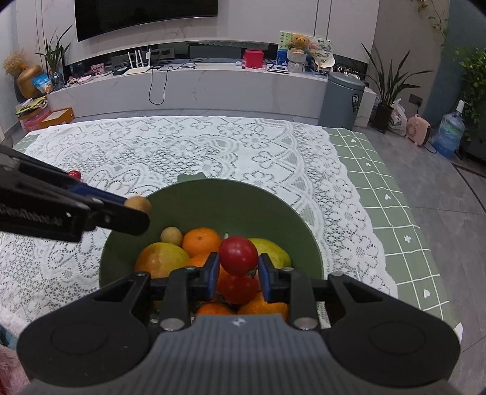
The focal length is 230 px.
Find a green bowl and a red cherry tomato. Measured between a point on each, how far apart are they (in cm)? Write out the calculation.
Green bowl: pixel (231, 207), depth ≈ 26.1 cm
Red cherry tomato: pixel (238, 254), depth ≈ 14.5 cm
Offset in the image plane ≈ 3.0 cm
Depth offset = 26.1 − 14.5 = 11.6 cm
Straight-line distance = √(offset in the image plane² + depth offset²) = √(3.0² + 11.6²) = 12.0 cm
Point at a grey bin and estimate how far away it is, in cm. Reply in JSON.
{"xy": [343, 95], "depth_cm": 116.1}
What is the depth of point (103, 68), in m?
1.48
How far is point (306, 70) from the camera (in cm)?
142.8
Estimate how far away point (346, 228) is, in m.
0.32
